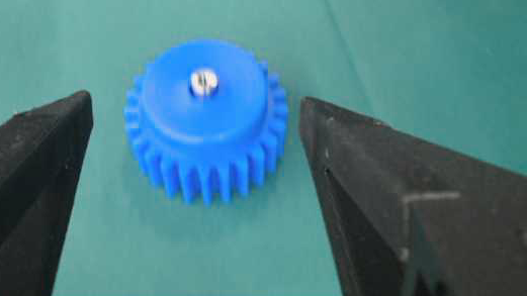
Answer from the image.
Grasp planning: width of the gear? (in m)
0.078
